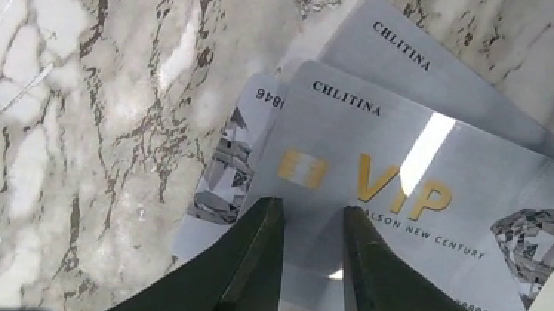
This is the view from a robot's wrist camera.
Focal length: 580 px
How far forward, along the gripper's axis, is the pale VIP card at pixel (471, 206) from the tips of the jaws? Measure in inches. Estimated 0.3in.
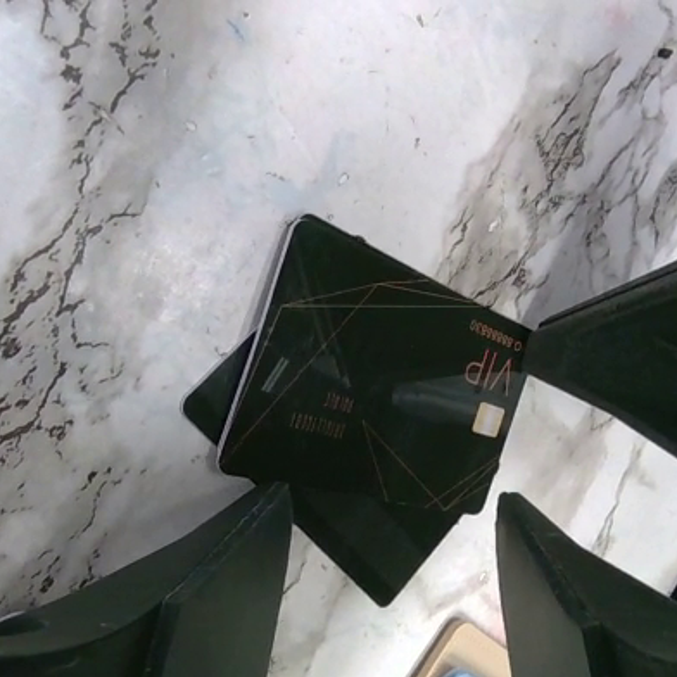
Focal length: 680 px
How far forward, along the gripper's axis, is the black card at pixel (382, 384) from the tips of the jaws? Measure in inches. Estimated 1.1in.
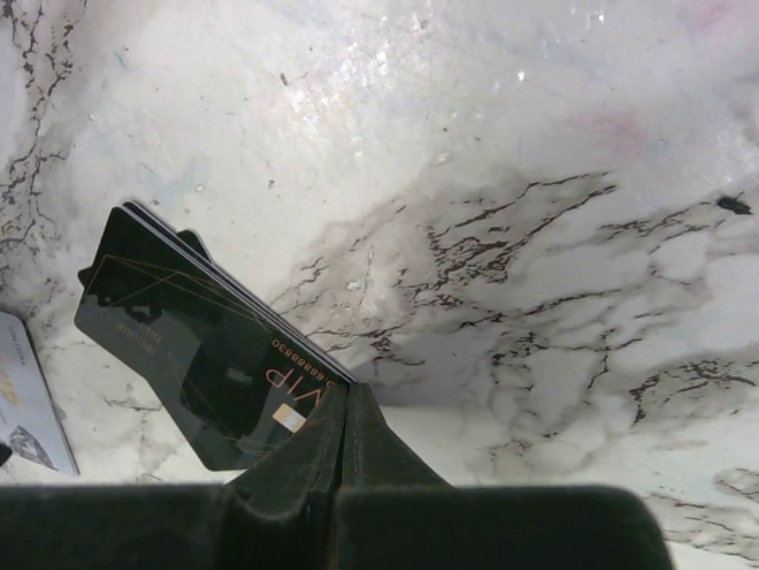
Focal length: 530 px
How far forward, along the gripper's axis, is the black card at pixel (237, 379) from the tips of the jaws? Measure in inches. Estimated 0.5in.
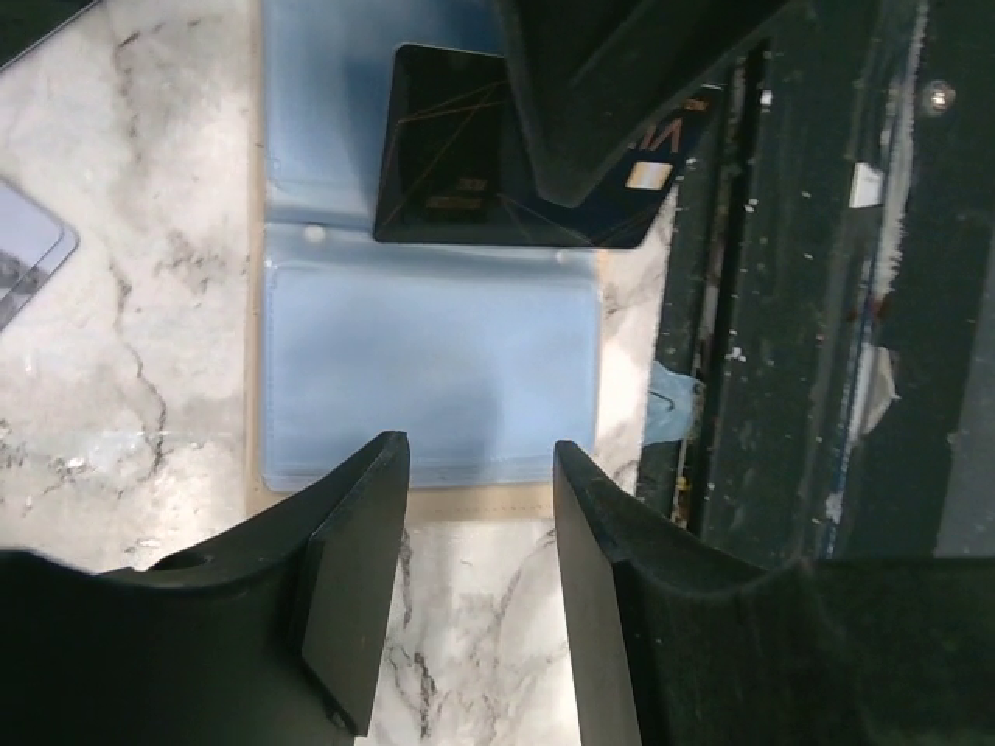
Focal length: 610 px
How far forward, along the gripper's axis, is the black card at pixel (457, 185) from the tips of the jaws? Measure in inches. Estimated 2.2in.
